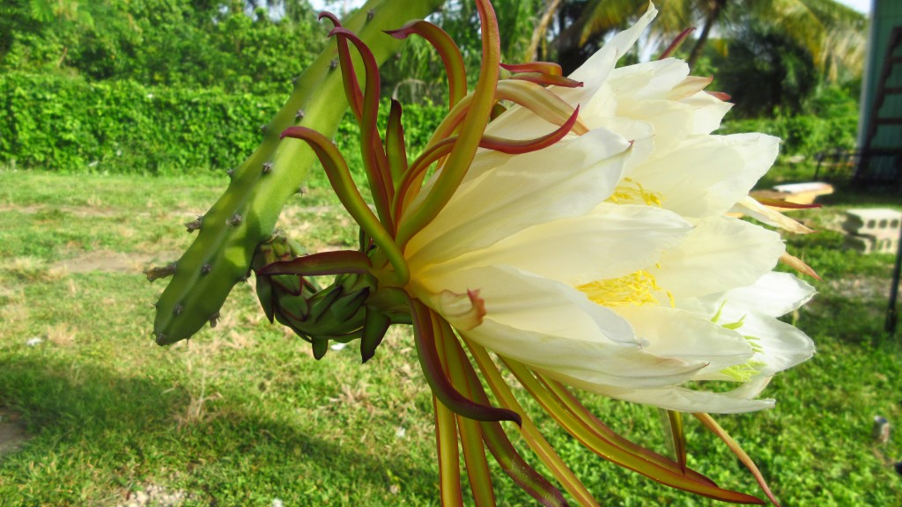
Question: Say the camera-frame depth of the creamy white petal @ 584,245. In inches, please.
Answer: 14.8in.

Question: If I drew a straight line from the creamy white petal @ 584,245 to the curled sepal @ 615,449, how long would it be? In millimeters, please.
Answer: 103mm.

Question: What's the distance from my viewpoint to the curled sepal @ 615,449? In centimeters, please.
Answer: 40.9cm.

